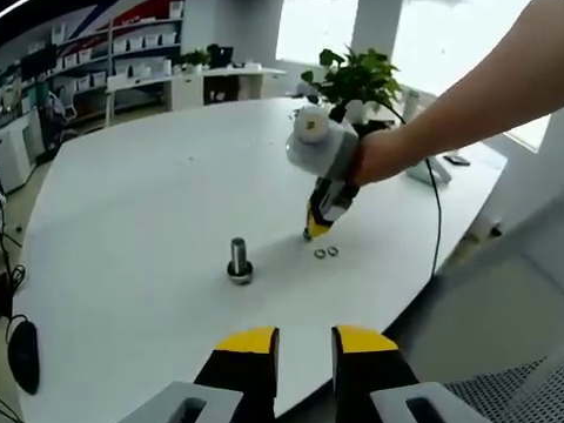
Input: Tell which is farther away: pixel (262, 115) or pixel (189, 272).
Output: Pixel (262, 115).
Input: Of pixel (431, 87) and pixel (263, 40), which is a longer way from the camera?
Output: Pixel (263, 40).
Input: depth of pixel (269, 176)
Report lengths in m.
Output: Approximately 0.581 m.
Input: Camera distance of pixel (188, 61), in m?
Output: Approximately 2.845 m.
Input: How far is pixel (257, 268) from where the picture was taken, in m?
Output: Approximately 0.357 m.
